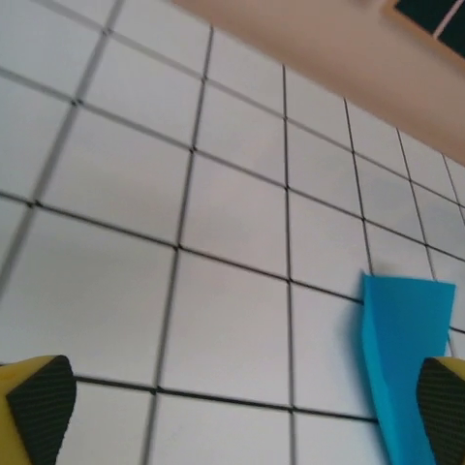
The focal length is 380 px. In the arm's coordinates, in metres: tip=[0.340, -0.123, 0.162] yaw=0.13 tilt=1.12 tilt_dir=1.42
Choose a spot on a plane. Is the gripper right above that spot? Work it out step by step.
Plane: at (401, 357)
Going straight down, the gripper lands at: (103, 434)
Offset right in the picture: about 0.237 m
Offset up in the picture: about 0.069 m
Picture right, in the arm's axes = (cos(yaw), sin(yaw)) = (cos(0.13), sin(0.13)) = (0.992, 0.130)
Picture up, in the arm's axes = (-sin(yaw), cos(yaw)) = (-0.130, 0.992)
Move = offset right * picture right + offset up * picture up = 0.237 * (0.992, 0.130) + 0.069 * (-0.130, 0.992) = (0.226, 0.099) m
Target = tip + move = (0.340, -0.123) + (0.226, 0.099) = (0.566, -0.024) m
Length of the move = sqrt(0.226^2 + 0.099^2) = 0.247 m
Lined up (within 0.02 m)? 0.247 >= 0.02, so no
